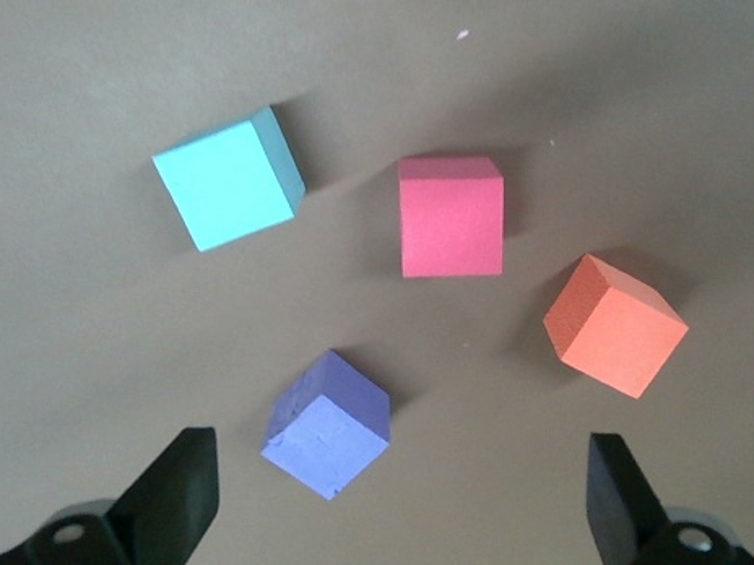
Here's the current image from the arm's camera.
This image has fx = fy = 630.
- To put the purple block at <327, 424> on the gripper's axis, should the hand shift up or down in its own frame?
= down
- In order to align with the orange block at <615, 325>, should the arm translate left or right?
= right
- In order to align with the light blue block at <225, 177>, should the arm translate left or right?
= left
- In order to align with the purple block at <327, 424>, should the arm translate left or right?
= left
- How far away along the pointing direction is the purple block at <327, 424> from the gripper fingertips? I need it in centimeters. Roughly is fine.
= 24
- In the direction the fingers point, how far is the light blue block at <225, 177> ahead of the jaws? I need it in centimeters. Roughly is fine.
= 19
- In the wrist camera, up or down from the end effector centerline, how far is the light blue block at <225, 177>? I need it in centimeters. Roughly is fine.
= 7 up
